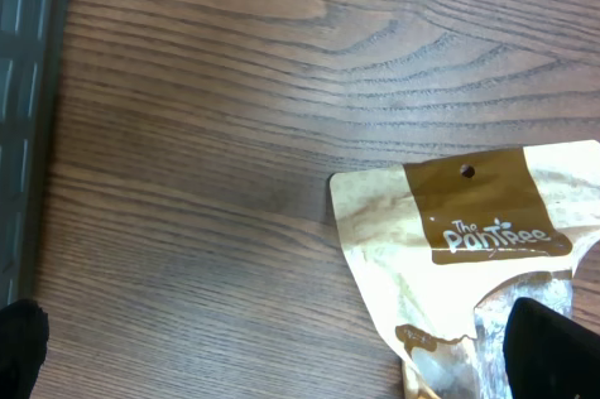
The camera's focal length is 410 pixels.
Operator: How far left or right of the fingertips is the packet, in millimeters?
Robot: Right by 108 mm.
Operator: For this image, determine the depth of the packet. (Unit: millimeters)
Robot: About 214 mm.
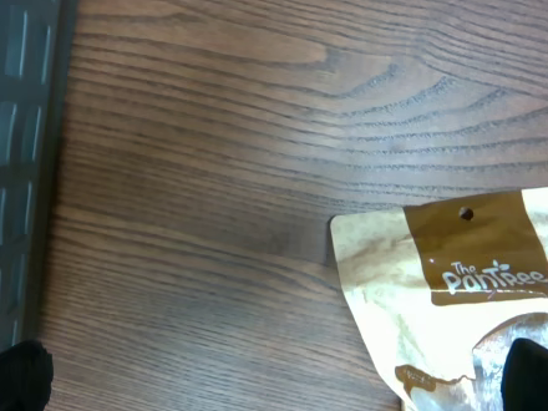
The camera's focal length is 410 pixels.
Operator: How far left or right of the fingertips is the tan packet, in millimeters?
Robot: Right by 107 mm.
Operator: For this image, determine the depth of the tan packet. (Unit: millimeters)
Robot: About 213 mm.
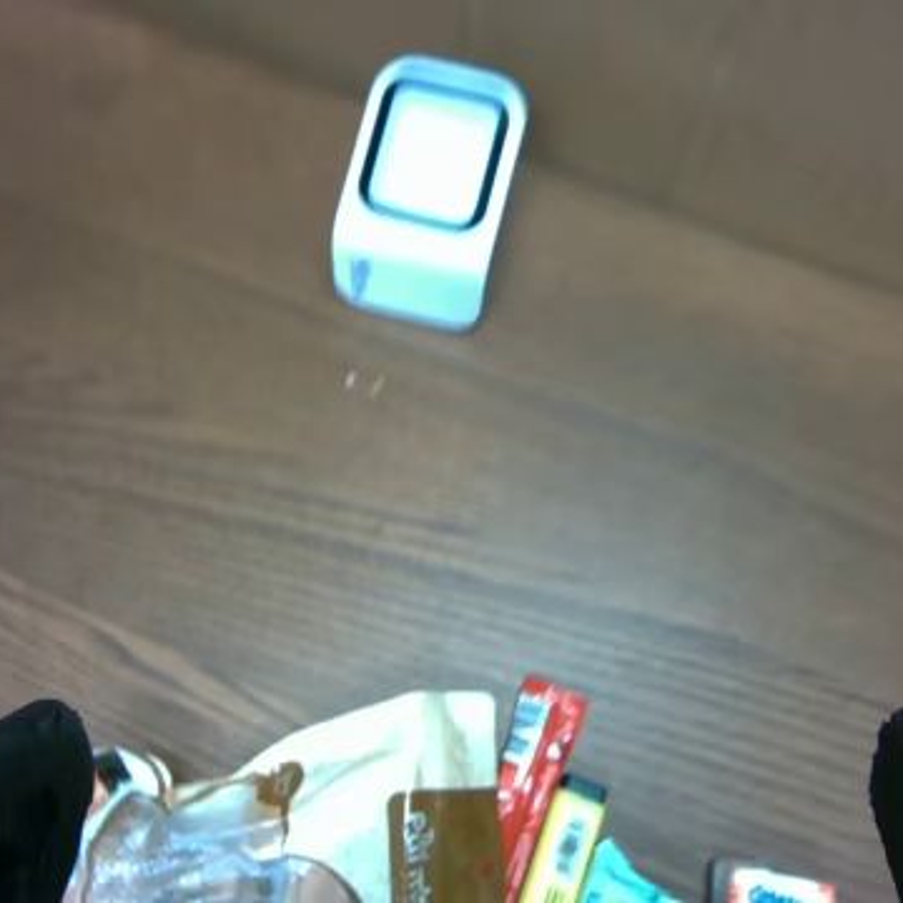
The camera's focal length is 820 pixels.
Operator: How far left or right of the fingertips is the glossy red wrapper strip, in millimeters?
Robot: Right by 29 mm.
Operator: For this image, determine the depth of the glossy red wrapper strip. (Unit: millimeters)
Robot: About 403 mm.
